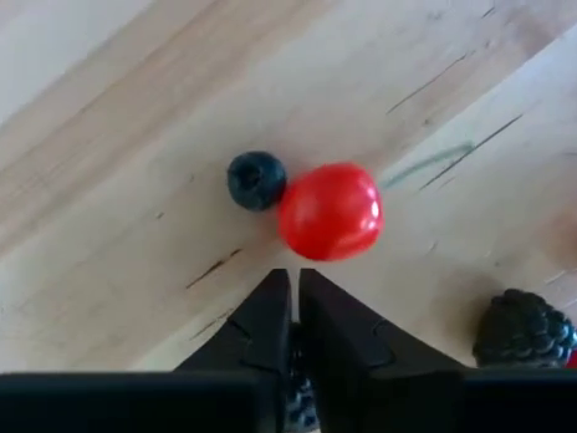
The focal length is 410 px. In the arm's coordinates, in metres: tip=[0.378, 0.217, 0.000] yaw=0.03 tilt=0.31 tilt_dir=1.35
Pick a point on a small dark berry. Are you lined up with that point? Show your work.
Small dark berry: at (256, 178)
Where the gripper would land: (299, 287)
Offset right in the image ≈ -0.013 m
Offset up in the image ≈ 0.029 m
Image right, in the arm's axes = (cos(yaw), sin(yaw)) = (cos(0.03), sin(0.03)) = (1.000, 0.030)
Image up, in the arm's axes = (-sin(yaw), cos(yaw)) = (-0.030, 1.000)
Move = offset right × image right + offset up × image up = -0.013 × (1.000, 0.030) + 0.029 × (-0.030, 1.000) = (-0.014, 0.029) m
New position = tip + move = (0.378, 0.217) + (-0.014, 0.029) = (0.364, 0.246) m
Distance to move = √((-0.014)² + 0.029²) = 0.032 m
Lined up (within 0.02 m)? 0.032 ≥ 0.02, so no
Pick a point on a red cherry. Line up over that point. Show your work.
Red cherry: at (331, 213)
Where the gripper would land: (299, 287)
Offset right in the image ≈ 0.004 m
Offset up in the image ≈ 0.021 m
Image right, in the arm's axes = (cos(yaw), sin(yaw)) = (cos(0.03), sin(0.03)) = (1.000, 0.030)
Image up, in the arm's axes = (-sin(yaw), cos(yaw)) = (-0.030, 1.000)
Move = offset right × image right + offset up × image up = 0.004 × (1.000, 0.030) + 0.021 × (-0.030, 1.000) = (0.003, 0.021) m
New position = tip + move = (0.378, 0.217) + (0.003, 0.021) = (0.381, 0.238) m
Distance to move = √(0.003² + 0.021²) = 0.021 m
Lined up already (within 0.02 m)? 0.021 ≥ 0.02, so no
